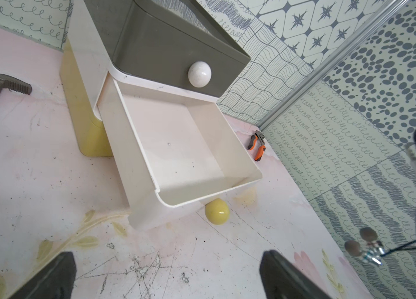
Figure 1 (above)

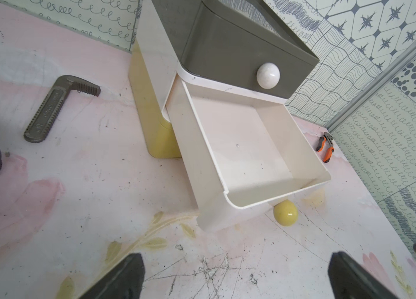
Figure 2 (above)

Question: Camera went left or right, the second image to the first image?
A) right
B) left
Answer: A

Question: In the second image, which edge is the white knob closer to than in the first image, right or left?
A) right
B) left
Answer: A

